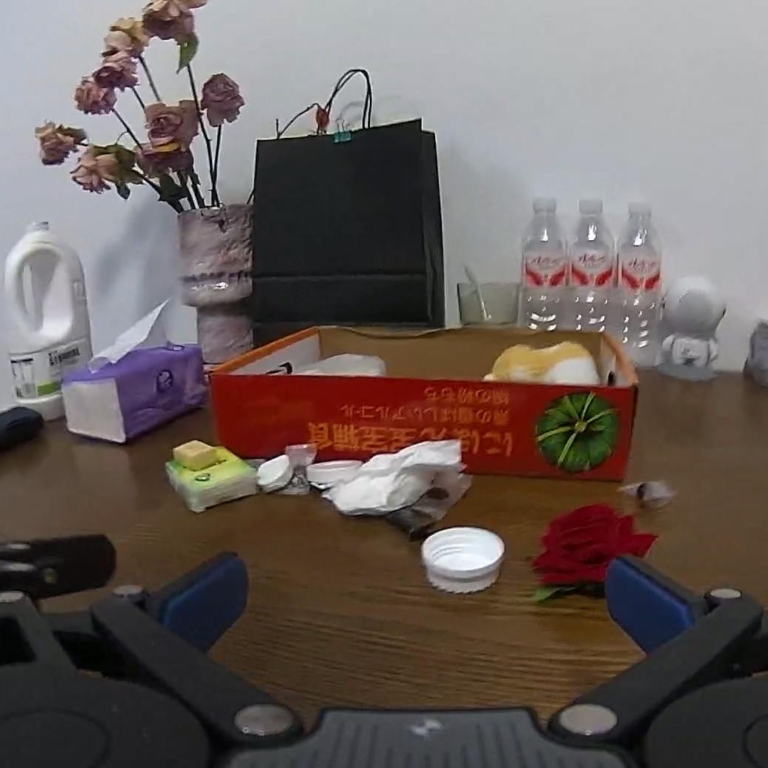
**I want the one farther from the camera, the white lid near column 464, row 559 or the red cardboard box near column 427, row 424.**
the red cardboard box

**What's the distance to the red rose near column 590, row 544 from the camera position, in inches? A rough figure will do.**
10 inches

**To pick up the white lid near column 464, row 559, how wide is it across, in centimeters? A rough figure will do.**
4 centimeters

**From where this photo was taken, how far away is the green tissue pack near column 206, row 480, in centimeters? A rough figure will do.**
35 centimeters

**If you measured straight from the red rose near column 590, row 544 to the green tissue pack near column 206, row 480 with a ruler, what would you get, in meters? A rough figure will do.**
0.25 meters

